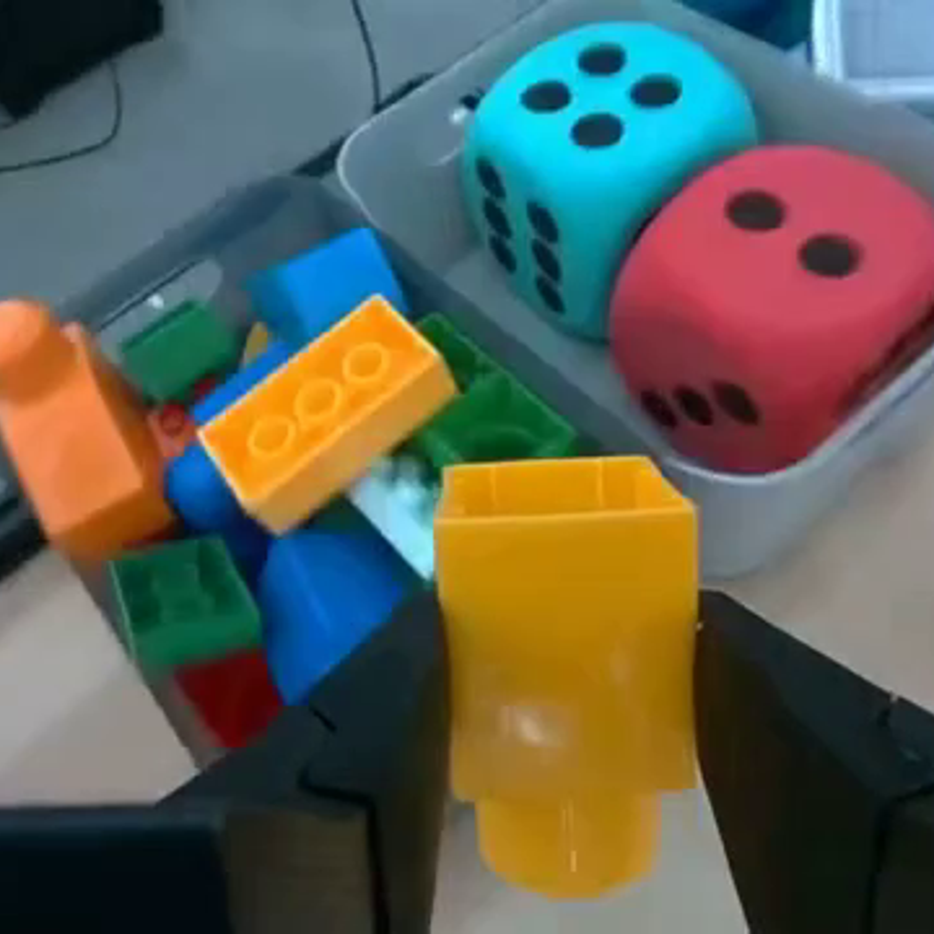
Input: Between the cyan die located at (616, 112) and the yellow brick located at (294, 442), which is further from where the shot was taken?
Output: The cyan die is the farther one.
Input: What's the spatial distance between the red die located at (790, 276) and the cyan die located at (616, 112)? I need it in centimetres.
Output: I get 8.6 cm.
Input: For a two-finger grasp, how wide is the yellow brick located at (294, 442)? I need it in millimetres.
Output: Best guess: 37 mm.
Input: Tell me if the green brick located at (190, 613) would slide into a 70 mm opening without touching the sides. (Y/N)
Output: Y.
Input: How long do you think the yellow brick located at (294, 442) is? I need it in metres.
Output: 0.064 m or so.
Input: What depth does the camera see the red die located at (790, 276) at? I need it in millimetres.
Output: 231 mm, roughly.
